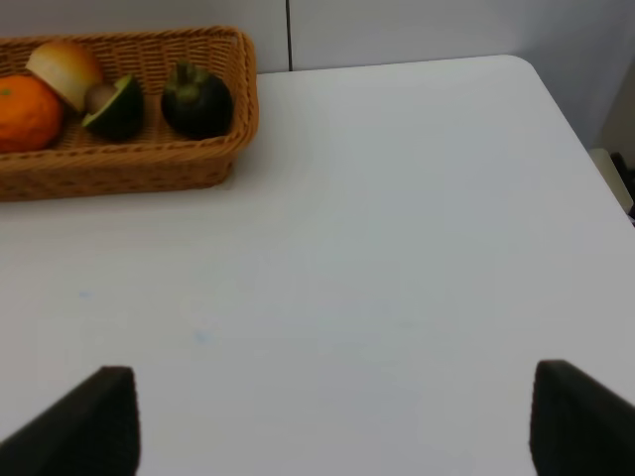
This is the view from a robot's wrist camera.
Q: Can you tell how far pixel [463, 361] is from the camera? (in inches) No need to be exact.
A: Pixel [463, 361] sits about 16 in away.
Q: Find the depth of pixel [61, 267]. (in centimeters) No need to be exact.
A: Approximately 49 cm.
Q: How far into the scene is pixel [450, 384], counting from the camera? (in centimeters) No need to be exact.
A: I'd estimate 41 cm.
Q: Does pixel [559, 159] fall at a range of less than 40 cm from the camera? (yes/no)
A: No
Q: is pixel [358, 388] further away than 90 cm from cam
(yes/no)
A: No
